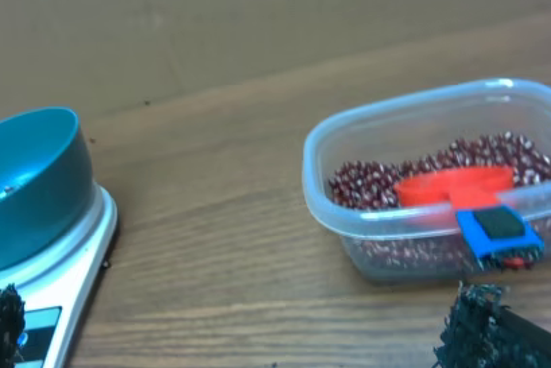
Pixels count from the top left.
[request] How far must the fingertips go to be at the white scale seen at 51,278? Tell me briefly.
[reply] The white scale is 28.7 cm away.
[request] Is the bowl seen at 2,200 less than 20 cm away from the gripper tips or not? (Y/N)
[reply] N.
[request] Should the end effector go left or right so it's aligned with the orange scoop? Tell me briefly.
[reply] Right!
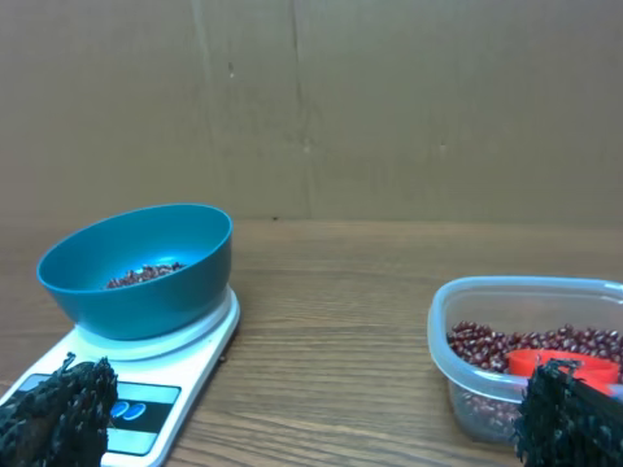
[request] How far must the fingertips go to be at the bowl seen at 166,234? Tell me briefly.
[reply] The bowl seen at 166,234 is 40.4 cm away.
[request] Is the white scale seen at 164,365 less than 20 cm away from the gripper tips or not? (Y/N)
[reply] N.
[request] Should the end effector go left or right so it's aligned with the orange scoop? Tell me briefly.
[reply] Right!
